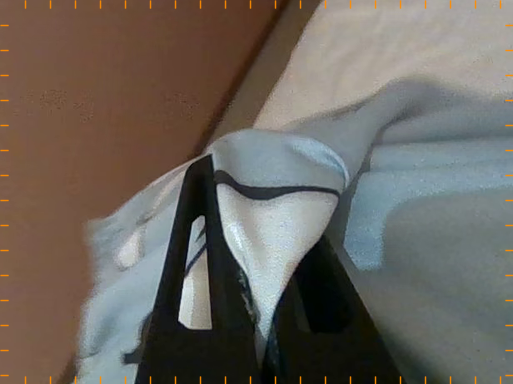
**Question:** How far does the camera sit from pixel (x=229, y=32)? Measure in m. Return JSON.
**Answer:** {"result_m": 2.00}

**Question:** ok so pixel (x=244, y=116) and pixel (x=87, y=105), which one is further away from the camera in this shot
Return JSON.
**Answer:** {"result": "pixel (x=244, y=116)"}

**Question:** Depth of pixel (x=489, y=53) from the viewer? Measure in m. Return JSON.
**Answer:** {"result_m": 0.76}

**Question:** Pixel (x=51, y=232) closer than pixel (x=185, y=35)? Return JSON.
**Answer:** {"result": true}

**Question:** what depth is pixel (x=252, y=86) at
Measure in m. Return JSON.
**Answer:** {"result_m": 2.02}

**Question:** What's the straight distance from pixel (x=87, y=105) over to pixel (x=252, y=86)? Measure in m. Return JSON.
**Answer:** {"result_m": 0.71}

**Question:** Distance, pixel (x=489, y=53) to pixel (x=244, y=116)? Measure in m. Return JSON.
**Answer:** {"result_m": 1.21}

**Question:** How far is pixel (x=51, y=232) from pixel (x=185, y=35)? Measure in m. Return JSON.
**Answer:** {"result_m": 0.83}

